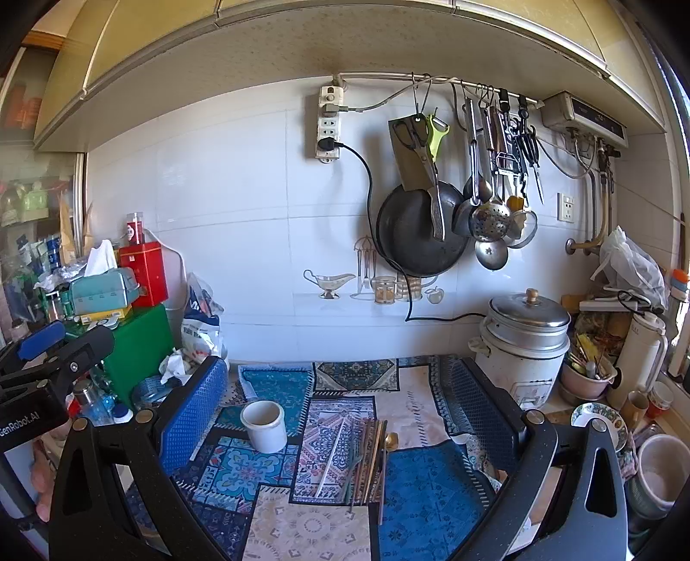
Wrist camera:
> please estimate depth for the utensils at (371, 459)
0.460 metres
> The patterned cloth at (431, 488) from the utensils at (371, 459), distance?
0.142 metres
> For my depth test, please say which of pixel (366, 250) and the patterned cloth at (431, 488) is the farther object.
pixel (366, 250)
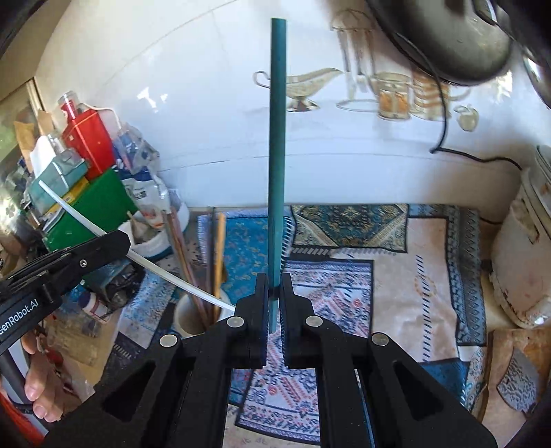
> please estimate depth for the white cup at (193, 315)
0.303 metres
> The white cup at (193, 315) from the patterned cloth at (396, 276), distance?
0.354 metres
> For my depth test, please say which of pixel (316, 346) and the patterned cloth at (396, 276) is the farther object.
the patterned cloth at (396, 276)
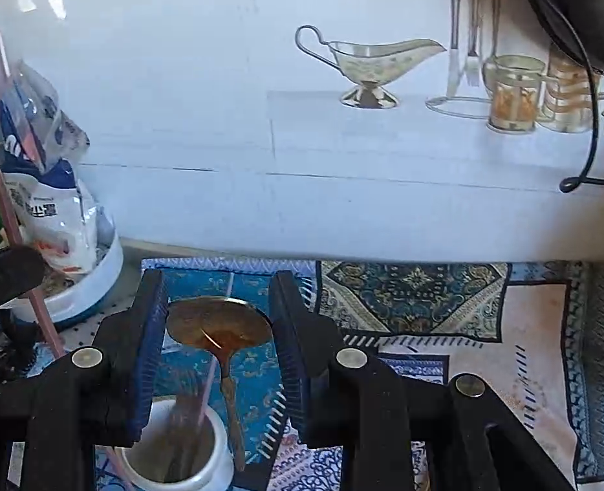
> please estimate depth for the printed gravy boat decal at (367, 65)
0.325 metres
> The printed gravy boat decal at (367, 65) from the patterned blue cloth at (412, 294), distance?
0.279 metres
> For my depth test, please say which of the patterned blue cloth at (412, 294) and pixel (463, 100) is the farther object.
the patterned blue cloth at (412, 294)
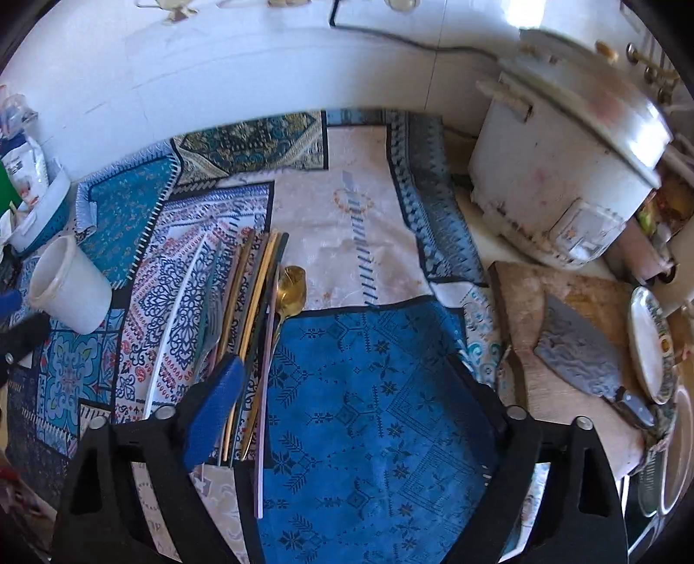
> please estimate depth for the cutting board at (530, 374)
0.199 metres
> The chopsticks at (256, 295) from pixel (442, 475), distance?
0.235 metres
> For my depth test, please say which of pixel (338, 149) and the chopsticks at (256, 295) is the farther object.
pixel (338, 149)
